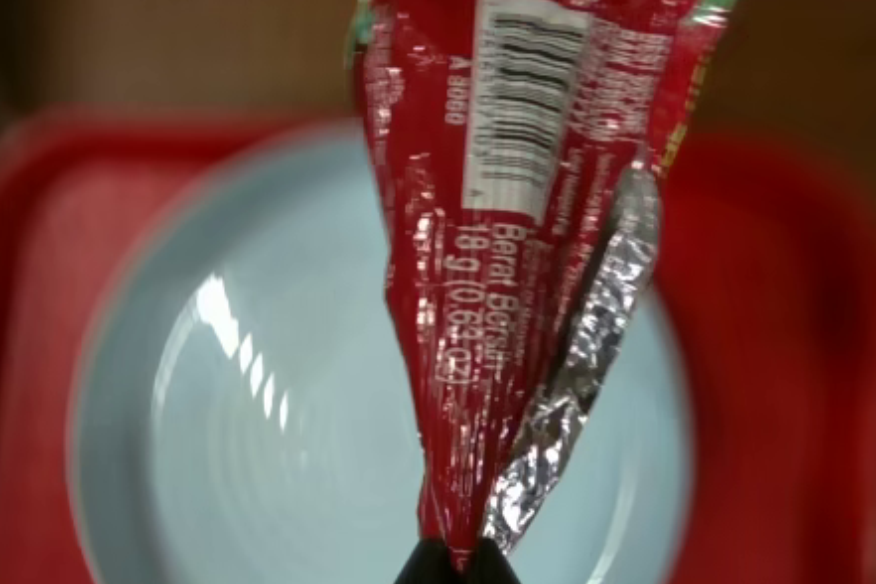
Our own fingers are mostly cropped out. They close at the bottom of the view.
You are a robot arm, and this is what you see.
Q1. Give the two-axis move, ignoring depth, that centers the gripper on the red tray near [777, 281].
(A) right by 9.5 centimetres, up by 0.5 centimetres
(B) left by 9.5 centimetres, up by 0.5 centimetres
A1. (A)

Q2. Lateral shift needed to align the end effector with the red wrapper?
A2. Right by 1.1 centimetres.

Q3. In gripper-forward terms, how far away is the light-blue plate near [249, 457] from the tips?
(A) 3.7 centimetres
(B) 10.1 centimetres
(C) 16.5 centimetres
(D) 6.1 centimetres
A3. (B)

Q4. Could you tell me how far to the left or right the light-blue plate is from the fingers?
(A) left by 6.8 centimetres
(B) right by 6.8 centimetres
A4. (A)

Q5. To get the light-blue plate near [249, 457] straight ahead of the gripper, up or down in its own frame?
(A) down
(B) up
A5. (A)

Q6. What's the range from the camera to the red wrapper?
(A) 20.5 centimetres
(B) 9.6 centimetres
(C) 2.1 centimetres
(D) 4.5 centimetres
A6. (B)

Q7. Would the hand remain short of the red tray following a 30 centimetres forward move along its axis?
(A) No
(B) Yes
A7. (A)

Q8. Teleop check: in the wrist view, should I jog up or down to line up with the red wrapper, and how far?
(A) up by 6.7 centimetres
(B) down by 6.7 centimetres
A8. (A)

